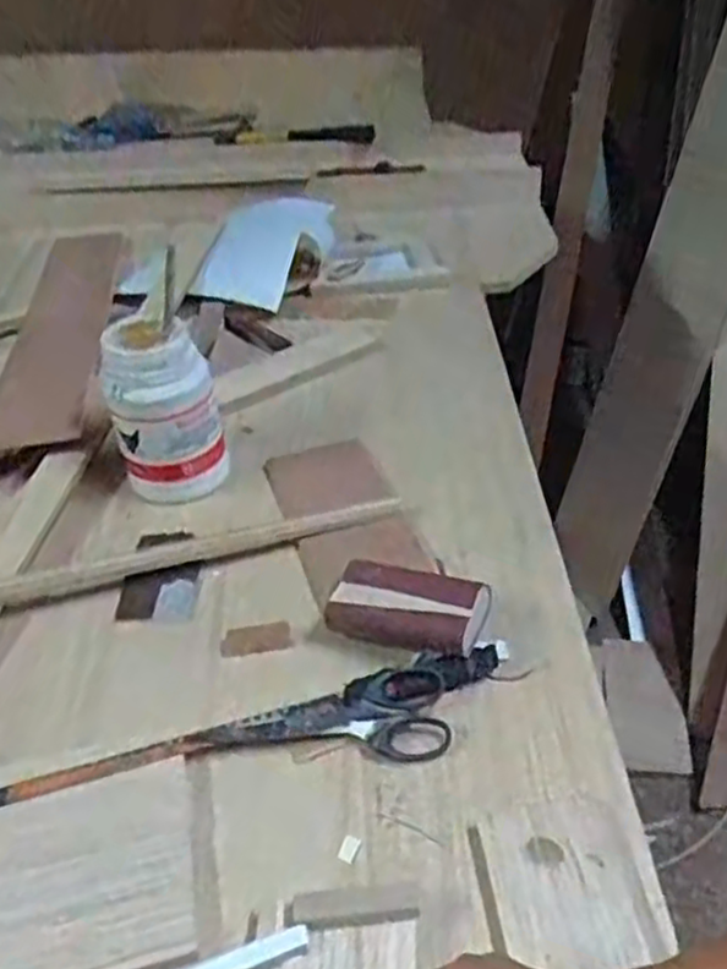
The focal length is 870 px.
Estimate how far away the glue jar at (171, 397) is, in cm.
66.8
